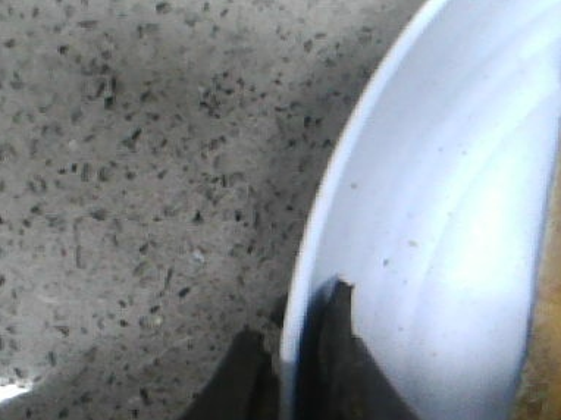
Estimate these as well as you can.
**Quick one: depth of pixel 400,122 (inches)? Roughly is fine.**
approximately 6 in

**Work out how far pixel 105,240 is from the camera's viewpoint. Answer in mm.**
approximately 139 mm

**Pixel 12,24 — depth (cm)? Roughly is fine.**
approximately 14 cm

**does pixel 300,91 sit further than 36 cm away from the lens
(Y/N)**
N

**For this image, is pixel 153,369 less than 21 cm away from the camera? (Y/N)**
Y

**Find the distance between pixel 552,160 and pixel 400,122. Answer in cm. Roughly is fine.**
approximately 4 cm

